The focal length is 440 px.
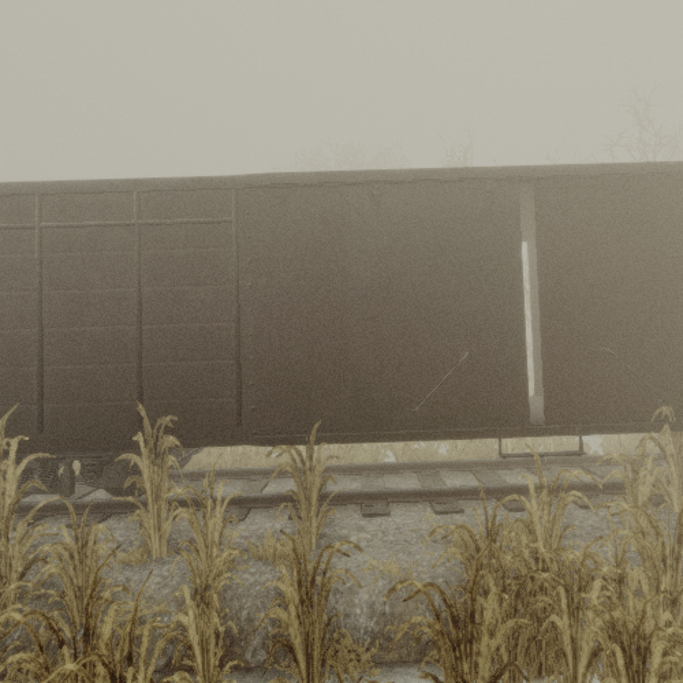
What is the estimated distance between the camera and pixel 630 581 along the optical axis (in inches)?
146

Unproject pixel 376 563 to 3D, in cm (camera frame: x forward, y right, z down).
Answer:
(512, 42, 257)

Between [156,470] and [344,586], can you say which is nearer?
[344,586]

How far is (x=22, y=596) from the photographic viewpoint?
5.01 m

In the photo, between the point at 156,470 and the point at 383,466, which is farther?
the point at 383,466

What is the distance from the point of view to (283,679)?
3.71 meters

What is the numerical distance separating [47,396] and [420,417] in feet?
16.5

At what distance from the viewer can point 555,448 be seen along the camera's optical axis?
9226 millimetres

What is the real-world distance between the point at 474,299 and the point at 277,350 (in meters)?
2.77

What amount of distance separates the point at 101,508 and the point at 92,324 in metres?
2.85

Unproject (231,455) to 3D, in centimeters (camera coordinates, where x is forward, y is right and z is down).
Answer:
(1055, -257, 268)

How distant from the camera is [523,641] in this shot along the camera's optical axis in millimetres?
3806

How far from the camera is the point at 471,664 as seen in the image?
3.20 meters

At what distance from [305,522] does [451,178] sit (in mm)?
4872

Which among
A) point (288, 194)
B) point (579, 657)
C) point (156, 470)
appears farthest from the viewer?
point (288, 194)

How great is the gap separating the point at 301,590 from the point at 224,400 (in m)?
2.84

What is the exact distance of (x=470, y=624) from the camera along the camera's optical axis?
10.5ft

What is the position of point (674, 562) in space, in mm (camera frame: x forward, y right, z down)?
(3861, 3029, 1999)

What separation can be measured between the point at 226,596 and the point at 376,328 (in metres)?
3.55

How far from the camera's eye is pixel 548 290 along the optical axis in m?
5.83

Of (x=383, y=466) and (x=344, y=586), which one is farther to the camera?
(x=383, y=466)

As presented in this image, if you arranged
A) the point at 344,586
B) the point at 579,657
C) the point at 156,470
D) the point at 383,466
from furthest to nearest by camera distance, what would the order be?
1. the point at 383,466
2. the point at 156,470
3. the point at 344,586
4. the point at 579,657

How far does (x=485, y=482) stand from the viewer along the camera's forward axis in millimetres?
7284
